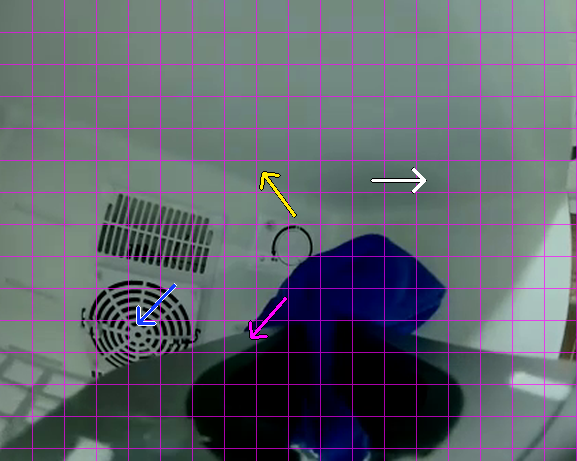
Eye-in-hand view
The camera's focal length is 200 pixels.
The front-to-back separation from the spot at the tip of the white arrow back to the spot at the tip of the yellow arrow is 50mm.
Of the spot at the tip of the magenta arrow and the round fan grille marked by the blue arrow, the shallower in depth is the spot at the tip of the magenta arrow.
